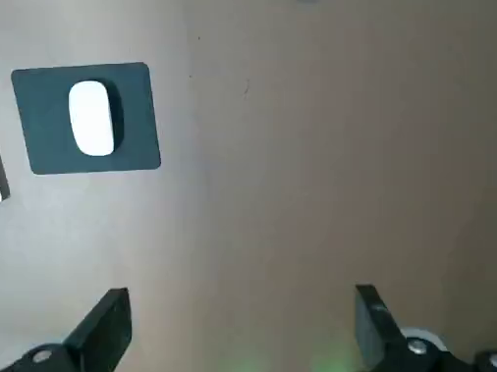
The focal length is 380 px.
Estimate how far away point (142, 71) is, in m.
0.562
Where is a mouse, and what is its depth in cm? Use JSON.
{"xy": [90, 117], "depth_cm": 56.4}
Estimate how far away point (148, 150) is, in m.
0.593
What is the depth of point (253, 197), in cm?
60.9
